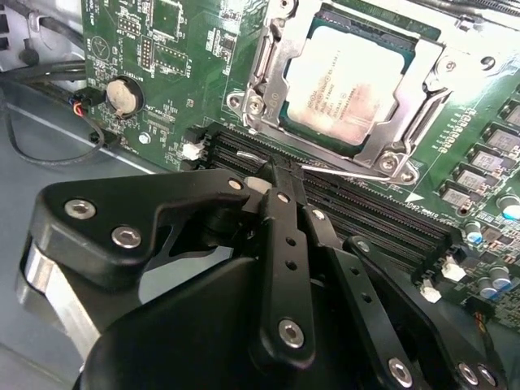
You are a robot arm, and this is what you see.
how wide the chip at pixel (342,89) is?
~1.9 in
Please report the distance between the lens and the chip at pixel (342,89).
~5.4 in
